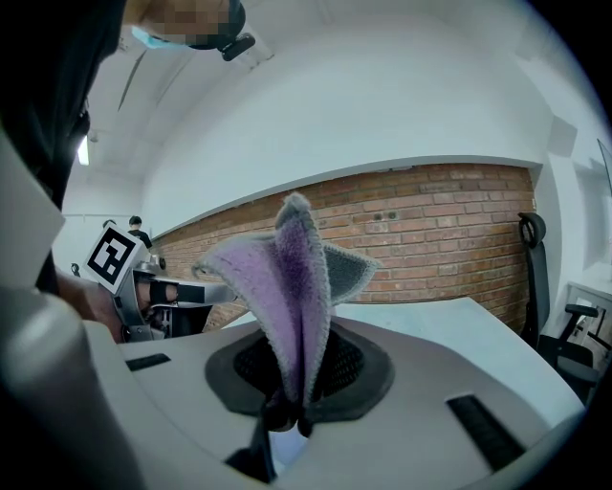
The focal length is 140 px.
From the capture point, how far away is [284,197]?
85.6 cm

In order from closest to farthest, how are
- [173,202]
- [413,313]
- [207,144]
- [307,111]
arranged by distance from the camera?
[413,313], [307,111], [207,144], [173,202]

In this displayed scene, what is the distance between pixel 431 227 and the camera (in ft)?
1.850

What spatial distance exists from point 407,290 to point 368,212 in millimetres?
441

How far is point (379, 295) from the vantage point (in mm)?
672

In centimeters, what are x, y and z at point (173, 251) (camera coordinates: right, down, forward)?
(-179.4, 12.1, 156.4)

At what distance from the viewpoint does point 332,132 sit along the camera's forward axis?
0.593 m

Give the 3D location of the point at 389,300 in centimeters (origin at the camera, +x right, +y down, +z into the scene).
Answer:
(43.3, 29.6, 65.1)

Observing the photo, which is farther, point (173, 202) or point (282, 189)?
point (173, 202)

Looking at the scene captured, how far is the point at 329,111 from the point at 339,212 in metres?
0.544

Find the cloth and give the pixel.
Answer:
(292, 288)

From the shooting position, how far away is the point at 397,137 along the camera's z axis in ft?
1.587

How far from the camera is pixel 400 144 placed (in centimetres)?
48.4

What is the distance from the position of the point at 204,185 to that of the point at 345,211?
109.7cm

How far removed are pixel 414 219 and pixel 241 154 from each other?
42.27 inches

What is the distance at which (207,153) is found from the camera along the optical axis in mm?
967

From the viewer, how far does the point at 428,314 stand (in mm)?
458

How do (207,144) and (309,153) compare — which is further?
(207,144)
